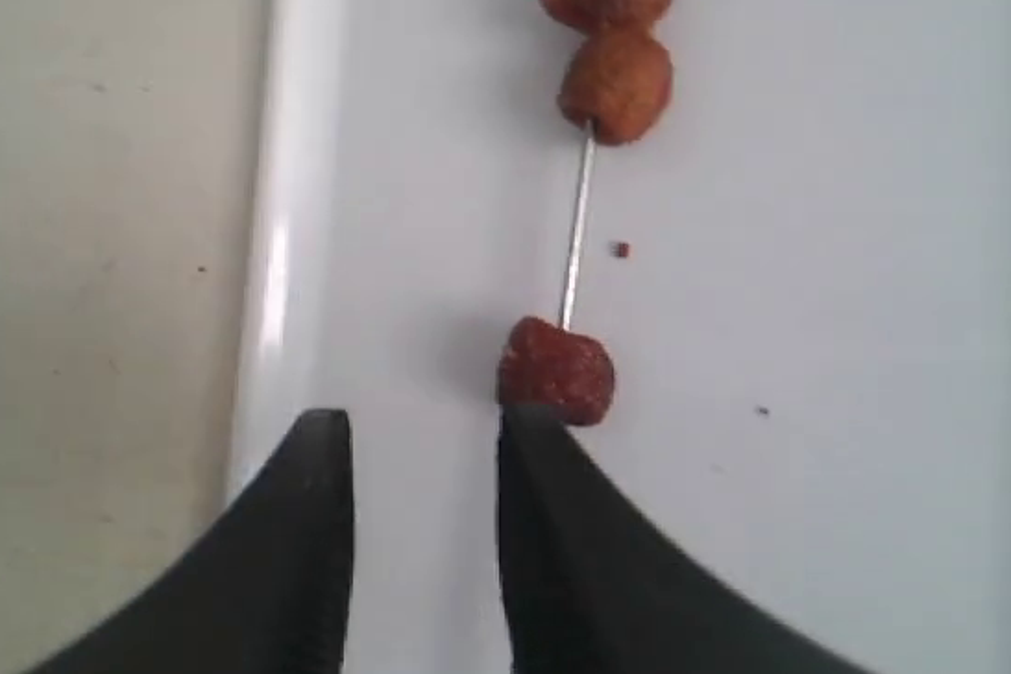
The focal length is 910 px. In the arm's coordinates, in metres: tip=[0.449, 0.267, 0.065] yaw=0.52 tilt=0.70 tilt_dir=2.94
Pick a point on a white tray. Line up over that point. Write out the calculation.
White tray: pixel (812, 209)
Where the gripper would land: (633, 412)
Offset right in the image ~ 0.036 m
Offset up in the image ~ 0.043 m
Image right, in the arm's axes = (cos(yaw), sin(yaw)) = (cos(0.52), sin(0.52)) = (0.868, 0.497)
Image up, in the arm's axes = (-sin(yaw), cos(yaw)) = (-0.497, 0.868)
Move = offset right * image right + offset up * image up = 0.036 * (0.868, 0.497) + 0.043 * (-0.497, 0.868) = (0.010, 0.055) m
Goal = tip + move = (0.449, 0.267) + (0.010, 0.055) = (0.459, 0.322) m
Distance to move = sqrt(0.010**2 + 0.055**2) = 0.056 m
Already lined up (within 0.02 m)? 0.056 >= 0.02, so no
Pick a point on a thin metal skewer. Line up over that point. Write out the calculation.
Thin metal skewer: pixel (577, 239)
Where the gripper would land: (633, 412)
Offset right in the image ~ -0.012 m
Offset up in the image ~ 0.038 m
Image right, in the arm's axes = (cos(yaw), sin(yaw)) = (cos(0.52), sin(0.52)) = (0.868, 0.497)
Image up, in the arm's axes = (-sin(yaw), cos(yaw)) = (-0.497, 0.868)
Move = offset right * image right + offset up * image up = -0.012 * (0.868, 0.497) + 0.038 * (-0.497, 0.868) = (-0.029, 0.027) m
Goal = tip + move = (0.449, 0.267) + (-0.029, 0.027) = (0.420, 0.294) m
Distance to move = sqrt((-0.029)**2 + 0.027**2) = 0.040 m
Already lined up (within 0.02 m)? 0.040 >= 0.02, so no
